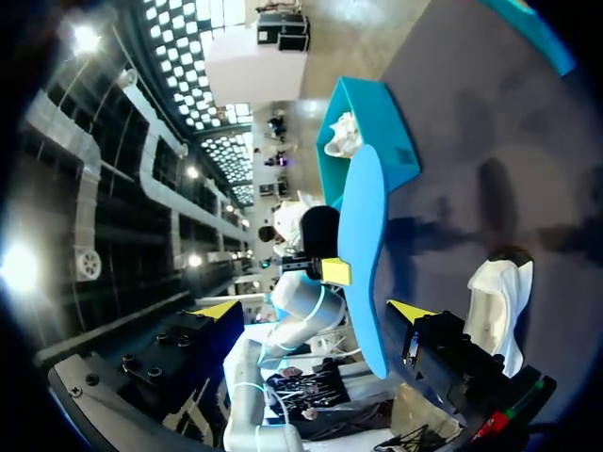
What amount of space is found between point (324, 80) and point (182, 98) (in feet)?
16.444

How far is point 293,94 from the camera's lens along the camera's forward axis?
4.894 meters

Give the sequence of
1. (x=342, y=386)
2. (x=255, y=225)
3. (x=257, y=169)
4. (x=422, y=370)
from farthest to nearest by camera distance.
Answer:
(x=255, y=225) > (x=257, y=169) > (x=342, y=386) > (x=422, y=370)

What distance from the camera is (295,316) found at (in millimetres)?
494

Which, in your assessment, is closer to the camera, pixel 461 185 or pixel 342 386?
pixel 461 185

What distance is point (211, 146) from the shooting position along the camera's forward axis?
6.481 metres

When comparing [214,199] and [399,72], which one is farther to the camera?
[214,199]

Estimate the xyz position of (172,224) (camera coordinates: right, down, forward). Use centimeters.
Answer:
(-462.7, -22.8, 527.5)

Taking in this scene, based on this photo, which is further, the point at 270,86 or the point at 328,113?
the point at 270,86

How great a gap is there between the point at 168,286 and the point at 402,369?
21.347ft

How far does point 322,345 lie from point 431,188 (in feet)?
13.978

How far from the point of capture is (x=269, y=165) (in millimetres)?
7072

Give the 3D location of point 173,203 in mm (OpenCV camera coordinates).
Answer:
(-4651, -914, 5309)

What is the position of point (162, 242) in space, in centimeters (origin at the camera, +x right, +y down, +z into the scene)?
(-465.6, 33.4, 476.0)

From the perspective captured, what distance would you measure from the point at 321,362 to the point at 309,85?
623.1 cm

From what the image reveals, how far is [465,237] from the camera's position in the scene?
0.299m

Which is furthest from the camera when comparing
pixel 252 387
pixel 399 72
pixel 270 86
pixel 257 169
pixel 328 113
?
pixel 257 169

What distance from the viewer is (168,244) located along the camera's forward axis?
5.014 meters

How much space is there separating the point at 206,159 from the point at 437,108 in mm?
8479

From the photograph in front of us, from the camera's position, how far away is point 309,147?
14.940 ft

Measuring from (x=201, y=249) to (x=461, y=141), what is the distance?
311.24 inches

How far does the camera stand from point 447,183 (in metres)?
0.331

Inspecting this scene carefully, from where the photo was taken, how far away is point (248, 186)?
25.258ft
